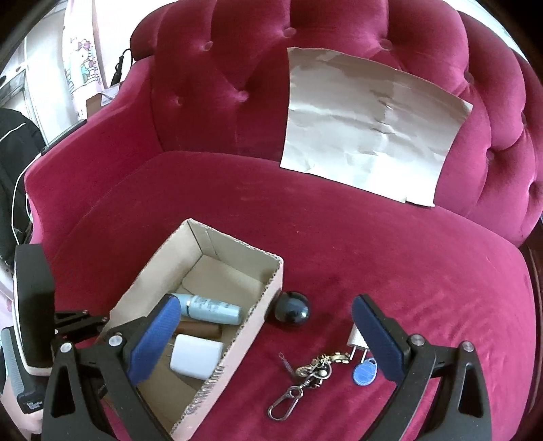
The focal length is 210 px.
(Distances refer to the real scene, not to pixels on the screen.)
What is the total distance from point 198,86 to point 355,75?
0.337 meters

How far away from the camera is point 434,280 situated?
0.218 metres

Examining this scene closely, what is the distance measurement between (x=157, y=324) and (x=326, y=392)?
0.595ft

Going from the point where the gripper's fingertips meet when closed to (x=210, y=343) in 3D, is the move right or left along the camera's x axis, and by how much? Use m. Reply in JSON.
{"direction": "left", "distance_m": 0.056}

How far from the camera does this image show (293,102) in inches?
12.25

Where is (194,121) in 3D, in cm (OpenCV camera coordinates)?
(-17.8, -27.4, 42.8)

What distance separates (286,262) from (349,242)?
0.305 ft

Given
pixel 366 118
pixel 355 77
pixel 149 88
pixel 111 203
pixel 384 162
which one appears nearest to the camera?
pixel 355 77

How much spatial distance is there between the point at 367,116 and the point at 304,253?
250 mm

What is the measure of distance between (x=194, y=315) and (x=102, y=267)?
210mm

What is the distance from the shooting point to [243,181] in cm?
36.5

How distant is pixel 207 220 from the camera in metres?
0.310

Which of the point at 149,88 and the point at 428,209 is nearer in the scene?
the point at 428,209

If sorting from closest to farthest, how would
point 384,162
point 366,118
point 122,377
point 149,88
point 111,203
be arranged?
point 122,377, point 366,118, point 384,162, point 111,203, point 149,88

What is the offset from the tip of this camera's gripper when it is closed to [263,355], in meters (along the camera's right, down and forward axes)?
(-0.006, 0.088, 0.063)

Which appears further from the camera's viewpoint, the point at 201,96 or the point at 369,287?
the point at 201,96

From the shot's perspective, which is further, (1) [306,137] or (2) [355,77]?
(1) [306,137]

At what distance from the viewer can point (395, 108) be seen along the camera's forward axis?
0.783 ft

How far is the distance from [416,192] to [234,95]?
40.4cm

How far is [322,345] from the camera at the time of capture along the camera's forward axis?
19.4cm

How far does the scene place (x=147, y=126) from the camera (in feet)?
1.473

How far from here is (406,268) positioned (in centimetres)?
23.6

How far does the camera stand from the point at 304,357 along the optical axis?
0.617 ft

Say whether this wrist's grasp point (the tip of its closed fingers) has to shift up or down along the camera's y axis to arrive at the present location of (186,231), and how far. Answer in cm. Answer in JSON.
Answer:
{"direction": "up", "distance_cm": 4.1}

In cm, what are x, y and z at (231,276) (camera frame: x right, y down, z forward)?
(-4.4, 5.0, 24.5)

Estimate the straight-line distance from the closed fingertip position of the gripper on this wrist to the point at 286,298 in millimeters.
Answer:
71

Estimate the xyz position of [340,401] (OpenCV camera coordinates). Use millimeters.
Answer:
(74, 169, 153)
